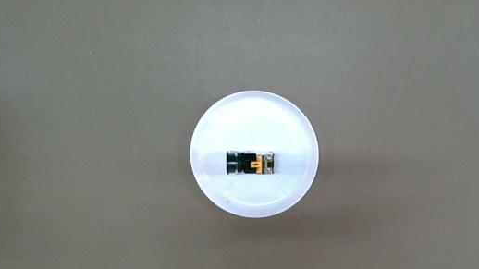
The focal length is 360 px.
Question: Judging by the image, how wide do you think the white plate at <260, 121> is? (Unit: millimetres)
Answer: 183 mm

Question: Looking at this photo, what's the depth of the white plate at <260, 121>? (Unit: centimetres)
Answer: 51.8 cm

